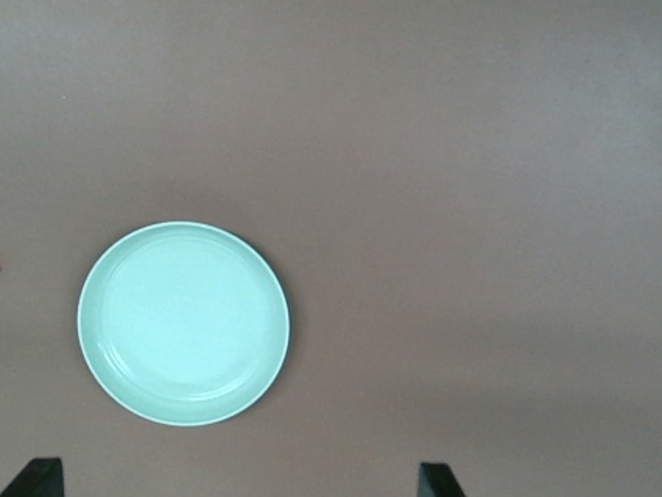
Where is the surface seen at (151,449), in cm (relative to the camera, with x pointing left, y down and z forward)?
(18.3, 20.5, 59.8)

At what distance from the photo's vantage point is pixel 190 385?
58.2 centimetres

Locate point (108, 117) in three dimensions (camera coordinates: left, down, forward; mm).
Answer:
(207, -121, 545)

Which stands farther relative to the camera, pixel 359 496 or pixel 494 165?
pixel 359 496

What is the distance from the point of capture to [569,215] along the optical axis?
1.918ft

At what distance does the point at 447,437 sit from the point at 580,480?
14.4 cm

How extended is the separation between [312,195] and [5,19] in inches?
12.69

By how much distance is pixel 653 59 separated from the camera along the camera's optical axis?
56.7cm

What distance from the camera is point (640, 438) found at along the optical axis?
24.50 inches

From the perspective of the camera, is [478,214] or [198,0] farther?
[478,214]

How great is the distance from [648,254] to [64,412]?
0.593 meters

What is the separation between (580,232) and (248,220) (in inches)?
12.37

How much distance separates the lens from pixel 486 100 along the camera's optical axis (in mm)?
563

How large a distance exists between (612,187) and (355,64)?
266mm

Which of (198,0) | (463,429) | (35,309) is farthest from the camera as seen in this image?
(463,429)

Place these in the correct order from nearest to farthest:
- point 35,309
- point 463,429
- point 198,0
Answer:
point 198,0 → point 35,309 → point 463,429

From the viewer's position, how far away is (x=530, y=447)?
617mm

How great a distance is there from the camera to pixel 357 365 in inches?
23.43

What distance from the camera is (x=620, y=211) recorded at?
0.586 metres

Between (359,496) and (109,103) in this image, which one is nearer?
(109,103)

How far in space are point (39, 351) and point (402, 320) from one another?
1.180 feet

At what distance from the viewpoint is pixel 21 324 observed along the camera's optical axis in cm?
57.0

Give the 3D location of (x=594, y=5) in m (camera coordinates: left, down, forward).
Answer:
(-0.234, -0.217, 0.556)
